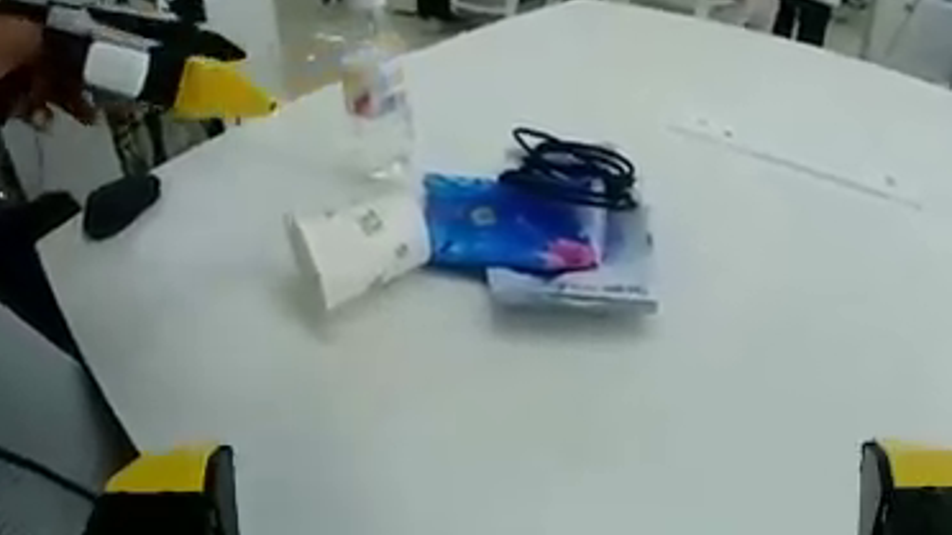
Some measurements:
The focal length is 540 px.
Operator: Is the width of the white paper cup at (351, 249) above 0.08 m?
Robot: no
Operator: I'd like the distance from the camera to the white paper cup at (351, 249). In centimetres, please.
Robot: 31.8 cm or so.
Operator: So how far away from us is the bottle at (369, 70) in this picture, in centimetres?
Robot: That's 42.6 cm.
